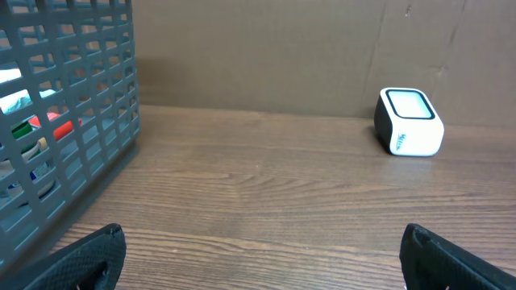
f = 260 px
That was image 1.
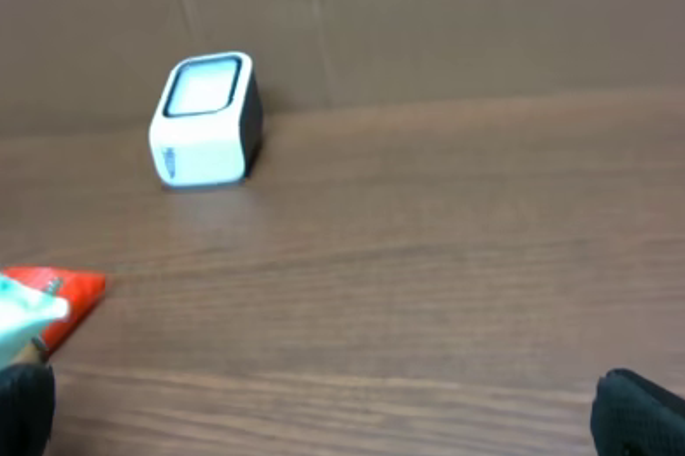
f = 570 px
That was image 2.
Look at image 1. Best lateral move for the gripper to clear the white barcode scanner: left.
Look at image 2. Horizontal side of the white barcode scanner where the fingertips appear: right
